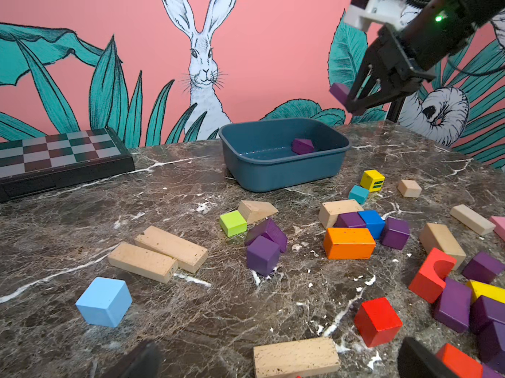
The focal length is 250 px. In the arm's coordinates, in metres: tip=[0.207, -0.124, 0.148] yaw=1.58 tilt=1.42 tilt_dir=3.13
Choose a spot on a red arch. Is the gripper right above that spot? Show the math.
Red arch: pixel (431, 274)
Where the gripper would land: below the image
Offset right in the image ≈ 0.190 m
Offset up in the image ≈ 0.141 m
Image right, in the arm's axes = (cos(yaw), sin(yaw)) = (cos(1.58), sin(1.58)) = (-0.009, 1.000)
Image up, in the arm's axes = (-sin(yaw), cos(yaw)) = (-1.000, -0.009)
Move = offset right * image right + offset up * image up = 0.190 * (-0.009, 1.000) + 0.141 * (-1.000, -0.009) = (-0.143, 0.189) m
New position = tip + move = (0.207, -0.124) + (-0.143, 0.189) = (0.064, 0.065) m
Length of the move = sqrt((-0.143)^2 + 0.189^2) = 0.237 m
Lined up (within 0.02 m)? 0.237 >= 0.02, so no
